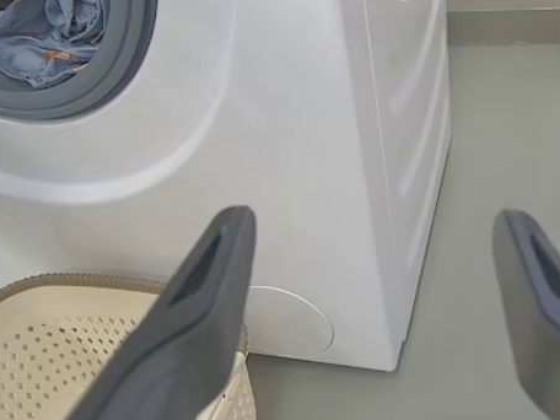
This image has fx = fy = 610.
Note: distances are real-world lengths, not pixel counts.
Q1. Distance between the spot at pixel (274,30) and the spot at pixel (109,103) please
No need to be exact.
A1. 18 centimeters

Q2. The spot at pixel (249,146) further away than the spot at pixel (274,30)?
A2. yep

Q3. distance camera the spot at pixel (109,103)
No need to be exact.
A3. 49 centimeters

